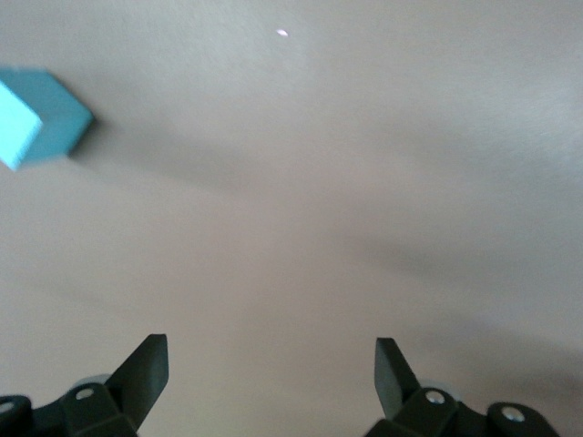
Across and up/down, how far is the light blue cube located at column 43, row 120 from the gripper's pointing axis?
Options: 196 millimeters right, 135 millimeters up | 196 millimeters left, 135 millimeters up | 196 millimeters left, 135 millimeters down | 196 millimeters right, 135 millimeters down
196 millimeters left, 135 millimeters up
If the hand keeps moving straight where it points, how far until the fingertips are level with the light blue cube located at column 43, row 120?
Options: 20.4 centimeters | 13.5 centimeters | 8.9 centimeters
13.5 centimeters
